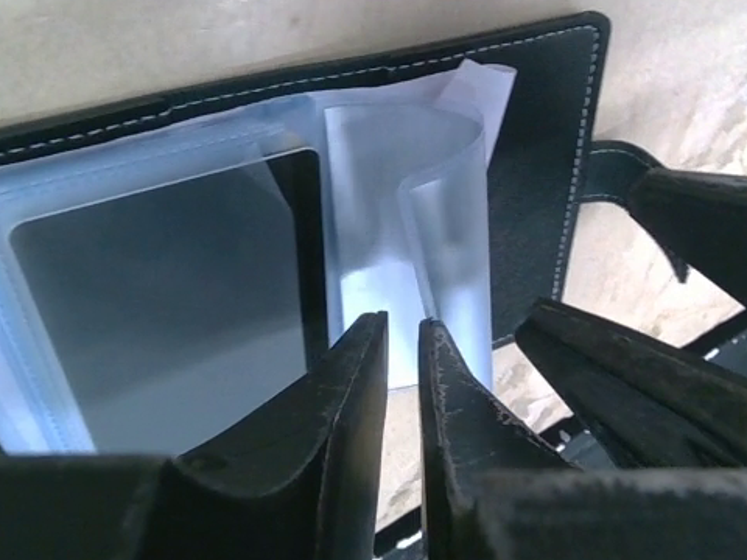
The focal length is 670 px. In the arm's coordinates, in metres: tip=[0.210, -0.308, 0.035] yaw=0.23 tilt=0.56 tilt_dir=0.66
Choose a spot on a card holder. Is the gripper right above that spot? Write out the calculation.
Card holder: pixel (411, 237)
Going straight down, the gripper lands at: (382, 301)
Error right in the picture: about 0.006 m
Error up in the picture: about 0.018 m
Picture right, in the arm's axes = (cos(yaw), sin(yaw)) = (cos(0.23), sin(0.23)) = (0.974, 0.228)
Picture up, in the arm's axes = (-sin(yaw), cos(yaw)) = (-0.228, 0.974)
Move = error right * picture right + error up * picture up = 0.006 * (0.974, 0.228) + 0.018 * (-0.228, 0.974) = (0.002, 0.019) m
Goal = tip + move = (0.210, -0.308) + (0.002, 0.019) = (0.212, -0.289) m
Distance to move = sqrt(0.002^2 + 0.019^2) = 0.019 m
Lined up (within 0.02 m)? 0.019 < 0.02, so yes
